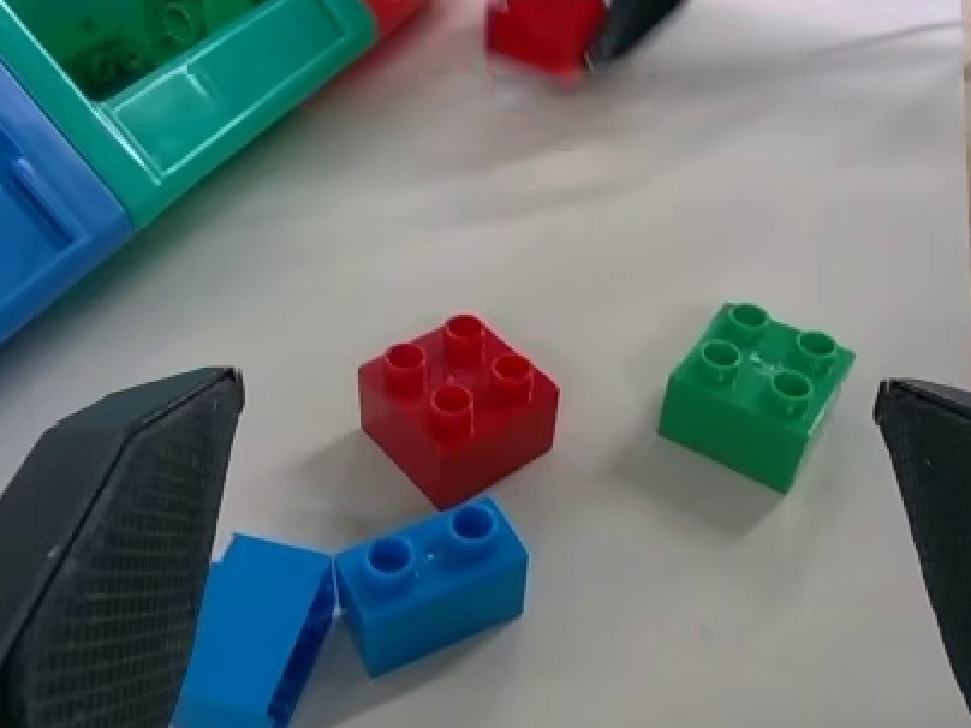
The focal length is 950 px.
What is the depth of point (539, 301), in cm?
25.5
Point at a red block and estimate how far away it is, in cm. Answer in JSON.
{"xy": [460, 409], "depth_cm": 20.2}
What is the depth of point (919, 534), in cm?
9.6
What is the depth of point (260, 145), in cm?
31.2
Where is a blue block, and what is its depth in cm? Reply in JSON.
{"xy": [443, 577], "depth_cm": 17.0}
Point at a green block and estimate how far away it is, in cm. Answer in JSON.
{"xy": [753, 390], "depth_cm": 21.0}
